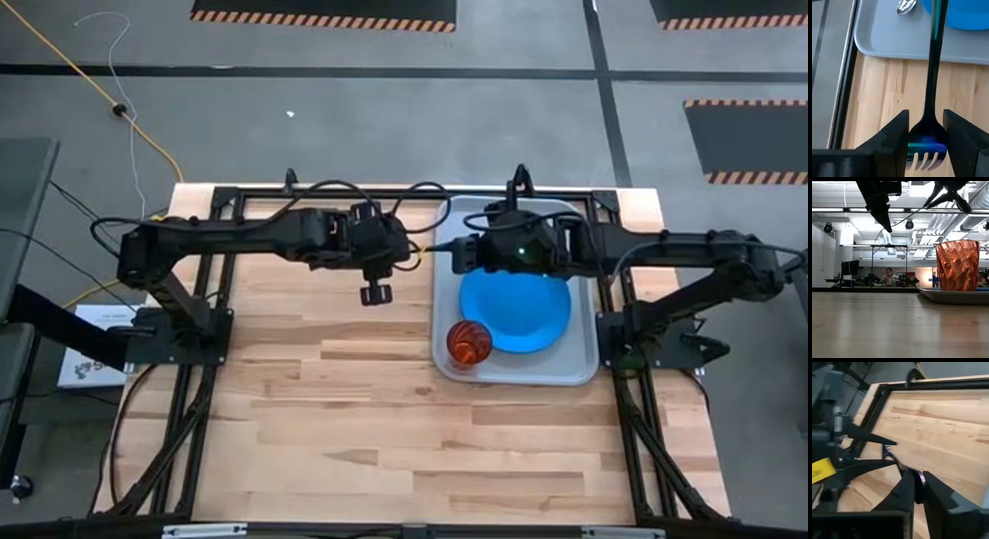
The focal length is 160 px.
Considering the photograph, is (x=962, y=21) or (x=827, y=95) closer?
(x=962, y=21)

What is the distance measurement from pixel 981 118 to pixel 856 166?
27.1 cm

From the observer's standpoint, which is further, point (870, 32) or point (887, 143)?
point (870, 32)

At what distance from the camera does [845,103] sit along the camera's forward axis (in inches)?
15.26

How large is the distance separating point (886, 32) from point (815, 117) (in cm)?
159.2

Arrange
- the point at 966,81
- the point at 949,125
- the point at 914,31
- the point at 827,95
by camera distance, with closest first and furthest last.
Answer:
the point at 949,125
the point at 966,81
the point at 914,31
the point at 827,95

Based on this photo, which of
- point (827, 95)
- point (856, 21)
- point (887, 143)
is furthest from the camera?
point (827, 95)

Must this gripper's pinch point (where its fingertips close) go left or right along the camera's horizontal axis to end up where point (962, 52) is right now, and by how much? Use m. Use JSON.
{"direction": "right", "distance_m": 0.096}

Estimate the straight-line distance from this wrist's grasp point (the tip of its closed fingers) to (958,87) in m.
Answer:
0.199

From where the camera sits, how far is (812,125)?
166.4 centimetres

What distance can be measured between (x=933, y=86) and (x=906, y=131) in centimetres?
3.1

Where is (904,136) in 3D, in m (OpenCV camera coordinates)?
(0.002, 0.023, 0.076)

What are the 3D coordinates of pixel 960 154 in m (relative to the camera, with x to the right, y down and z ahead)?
(0.029, 0.032, 0.074)

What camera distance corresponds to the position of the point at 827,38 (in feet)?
5.721

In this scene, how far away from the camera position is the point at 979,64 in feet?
0.843

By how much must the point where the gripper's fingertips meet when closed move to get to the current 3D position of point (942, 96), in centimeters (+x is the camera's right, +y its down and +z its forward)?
(6.1, -0.6, 18.8)

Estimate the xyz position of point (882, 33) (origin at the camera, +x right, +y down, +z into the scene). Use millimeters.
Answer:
(-41, -128, 374)

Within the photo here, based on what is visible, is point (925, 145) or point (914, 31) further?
point (914, 31)

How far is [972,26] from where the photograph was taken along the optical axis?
10.63 inches

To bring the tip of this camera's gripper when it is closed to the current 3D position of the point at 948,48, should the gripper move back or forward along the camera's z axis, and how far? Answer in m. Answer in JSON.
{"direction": "forward", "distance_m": 0.191}

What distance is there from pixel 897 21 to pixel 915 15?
43 mm

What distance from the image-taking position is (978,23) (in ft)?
0.885

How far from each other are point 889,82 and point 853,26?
176mm

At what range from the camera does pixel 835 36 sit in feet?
5.549

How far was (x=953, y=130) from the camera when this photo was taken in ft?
0.266

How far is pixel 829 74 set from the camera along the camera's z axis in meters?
1.656

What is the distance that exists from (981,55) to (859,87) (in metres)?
0.271
